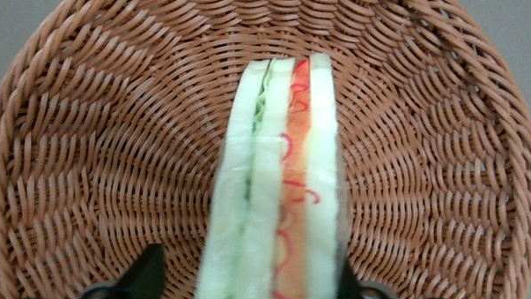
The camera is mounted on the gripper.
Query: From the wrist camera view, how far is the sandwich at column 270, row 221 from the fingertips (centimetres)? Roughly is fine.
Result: About 5 centimetres straight-line.
